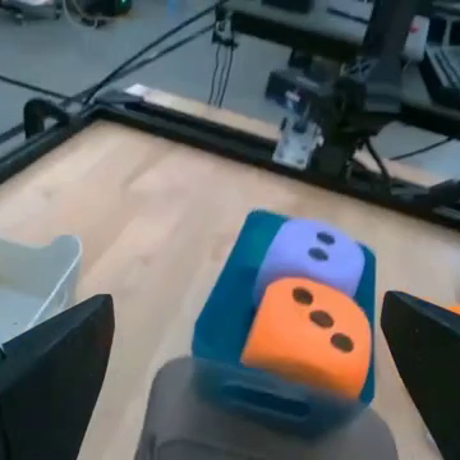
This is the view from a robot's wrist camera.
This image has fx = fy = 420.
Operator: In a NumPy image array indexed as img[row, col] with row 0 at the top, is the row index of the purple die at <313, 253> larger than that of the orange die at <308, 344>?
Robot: No
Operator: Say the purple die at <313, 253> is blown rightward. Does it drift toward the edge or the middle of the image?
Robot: The edge
